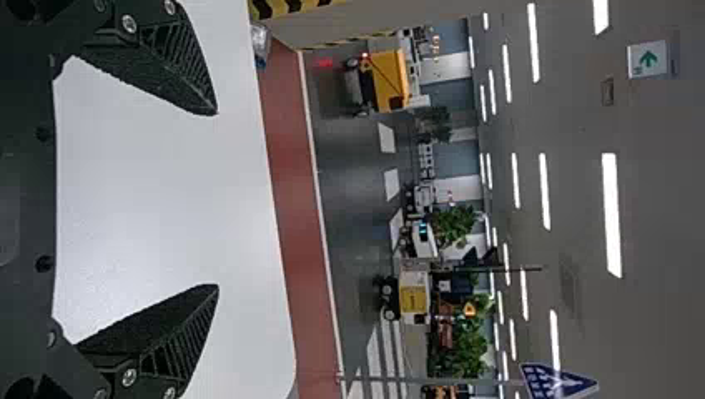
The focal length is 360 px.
depth at point 298,25 (meters) = 2.4
camera depth of point 669,68 (meters) = 2.5
distance camera to point 685,123 (meters) = 2.4
more remote of point 609,128 and point 453,285 = point 453,285
viewer distance to point 572,127 (meters) = 4.5
